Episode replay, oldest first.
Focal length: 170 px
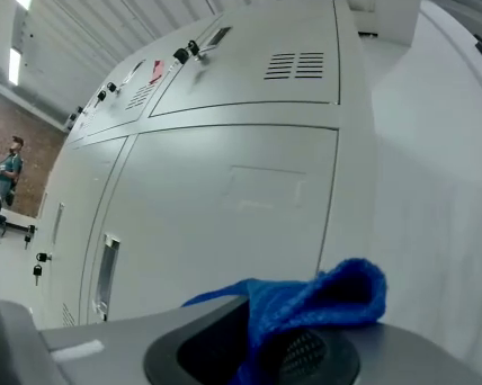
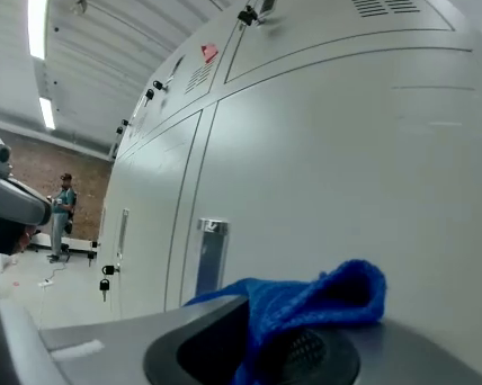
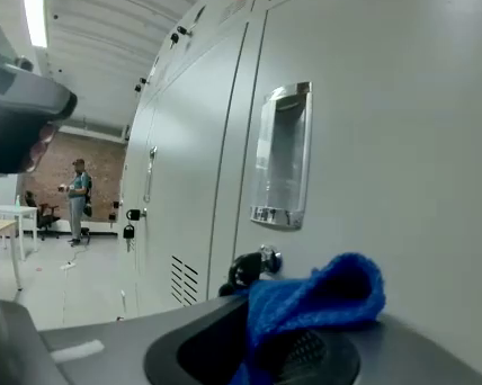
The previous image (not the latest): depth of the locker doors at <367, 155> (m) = 0.09
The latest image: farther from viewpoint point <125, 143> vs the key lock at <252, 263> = point <125, 143>
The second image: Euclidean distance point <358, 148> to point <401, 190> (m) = 0.04
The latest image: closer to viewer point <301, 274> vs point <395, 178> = point <395, 178>
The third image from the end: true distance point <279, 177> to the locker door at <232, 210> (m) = 0.05
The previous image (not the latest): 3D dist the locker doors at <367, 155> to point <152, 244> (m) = 0.26
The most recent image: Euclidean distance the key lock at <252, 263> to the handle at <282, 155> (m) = 0.08
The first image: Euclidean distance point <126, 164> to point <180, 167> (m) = 0.11
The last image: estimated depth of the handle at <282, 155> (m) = 0.12
